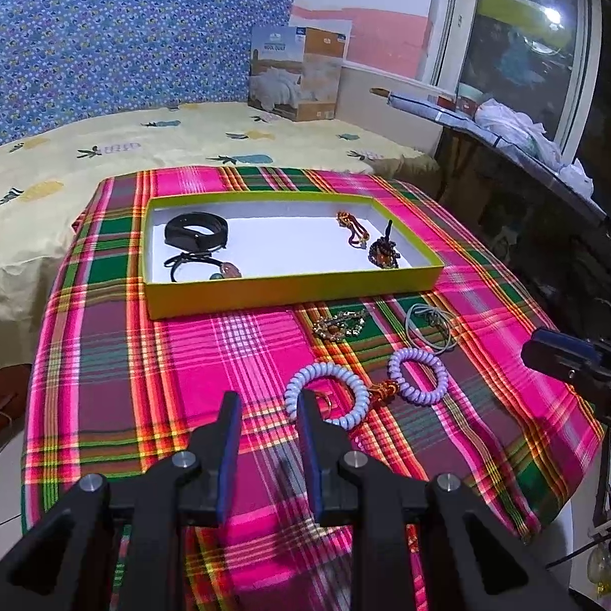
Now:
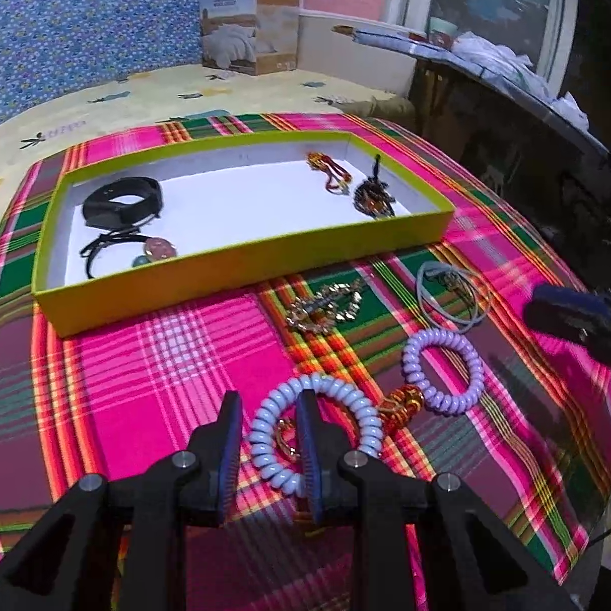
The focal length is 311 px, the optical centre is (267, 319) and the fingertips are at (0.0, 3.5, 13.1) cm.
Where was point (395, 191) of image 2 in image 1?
[401, 249]
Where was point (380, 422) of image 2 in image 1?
[368, 397]
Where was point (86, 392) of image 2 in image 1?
[172, 356]
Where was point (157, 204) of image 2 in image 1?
[224, 237]
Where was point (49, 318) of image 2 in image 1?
[145, 304]
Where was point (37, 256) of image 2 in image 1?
[143, 259]
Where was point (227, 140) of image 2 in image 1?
[277, 195]
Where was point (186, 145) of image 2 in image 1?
[244, 194]
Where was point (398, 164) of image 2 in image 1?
[406, 227]
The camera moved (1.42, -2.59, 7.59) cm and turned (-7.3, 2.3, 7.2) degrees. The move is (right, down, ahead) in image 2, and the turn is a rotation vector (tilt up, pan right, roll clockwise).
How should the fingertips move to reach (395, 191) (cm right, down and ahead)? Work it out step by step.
Same point in image 1: (401, 249)
Lens distortion: too large to triangulate
Estimated depth ≈ 25.0 cm
Right of the camera ≈ 11.7 cm
Down from the camera ≈ -11.8 cm
Offset = (right, down, depth) - fingertips = (11.7, -11.8, 25.0) - (0.0, 3.5, 13.1) = (11.7, -15.3, 11.9) cm
Between the fingers? no
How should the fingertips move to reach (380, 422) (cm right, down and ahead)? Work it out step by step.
Same point in image 1: (368, 397)
Lens distortion: noticeable, but triangulation still works here
With the camera's turn undone = (368, 397) rotated by (7.3, -2.3, -7.2) degrees = (359, 343)
Disparity in y = 343 - 422 = -79 px
Pixels from centre = 343 - 319 = 24 px
Depth = (focal length · move down - pixels from centre · move ahead) / disparity = (311 · (-2.59) - 24 · 7.59) / (-79) = (-805.49 - 182.16) / (-79) = -987.65 / (-79) = 12.5 cm
Right of the camera ≈ 5.0 cm
Down from the camera ≈ 4.5 cm
Offset = (right, down, depth) - fingertips = (5.0, 4.5, 12.5) - (0.0, 3.5, 13.1) = (5.0, 1.0, -0.6) cm
Between the fingers? maybe
